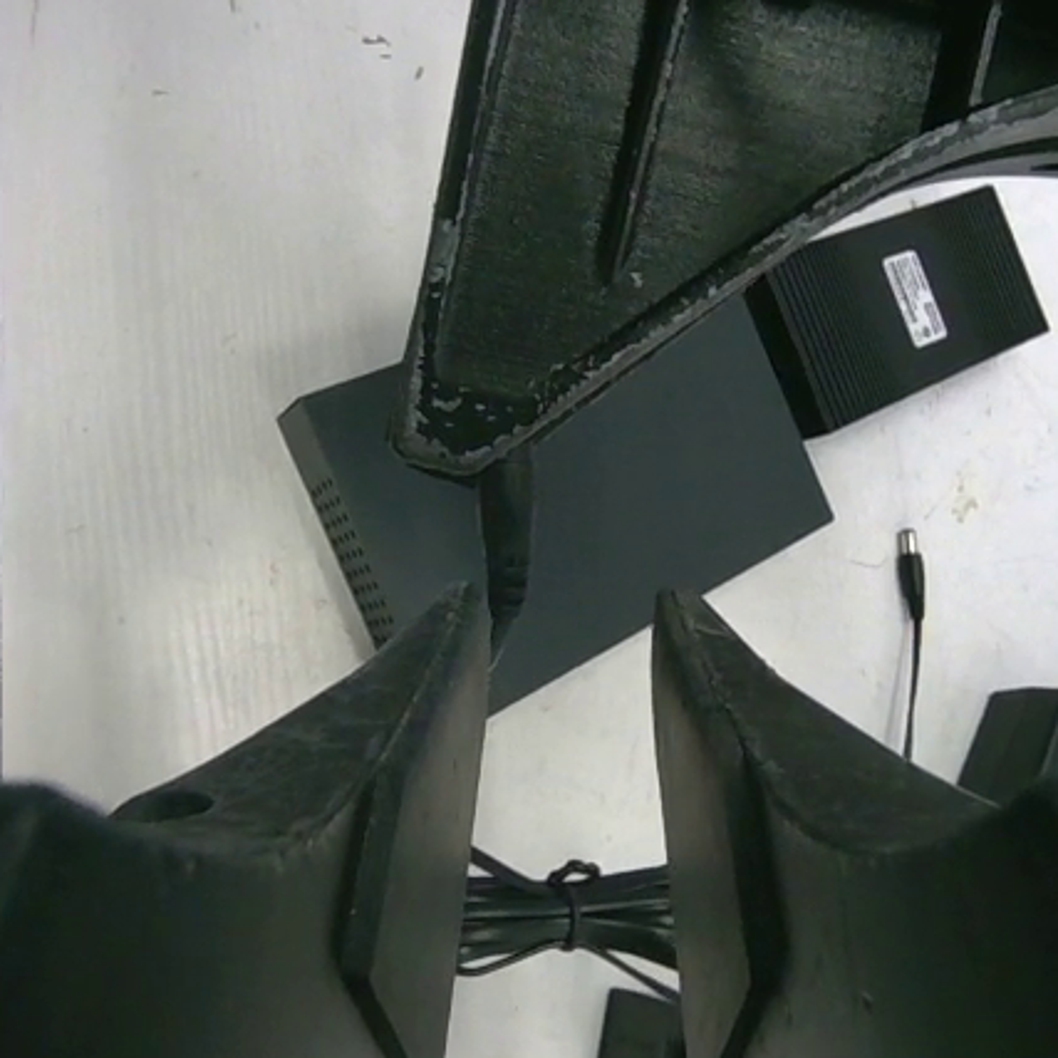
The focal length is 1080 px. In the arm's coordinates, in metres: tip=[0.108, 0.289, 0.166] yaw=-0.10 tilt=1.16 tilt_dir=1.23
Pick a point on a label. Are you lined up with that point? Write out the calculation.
Label: at (908, 271)
Spot straight below the gripper: (273, 668)
Gap right in the picture ≈ 0.223 m
Gap up in the picture ≈ 0.154 m
Picture right, in the arm's axes = (cos(yaw), sin(yaw)) = (cos(-0.10), sin(-0.10)) = (0.995, -0.100)
Picture up, in the arm's axes = (-sin(yaw), cos(yaw)) = (0.100, 0.995)
Move = gap right × picture right + gap up × picture up = 0.223 × (0.995, -0.100) + 0.154 × (0.100, 0.995) = (0.237, 0.131) m
Goal = tip + move = (0.108, 0.289) + (0.237, 0.131) = (0.345, 0.420) m
Distance to move = √(0.237² + 0.131²) = 0.271 m
Lined up (within 0.02 m)? 0.271 ≥ 0.02, so no
